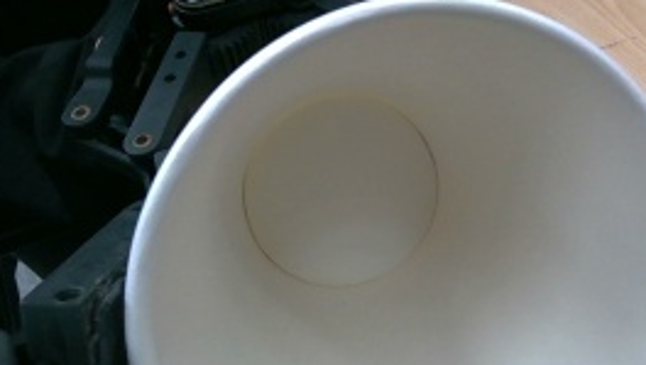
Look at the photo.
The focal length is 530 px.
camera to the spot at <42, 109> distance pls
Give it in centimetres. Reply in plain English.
Depth: 32.6 cm.
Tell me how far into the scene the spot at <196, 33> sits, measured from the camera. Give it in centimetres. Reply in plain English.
Close to 16.4 cm.
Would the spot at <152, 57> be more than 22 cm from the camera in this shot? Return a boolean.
False
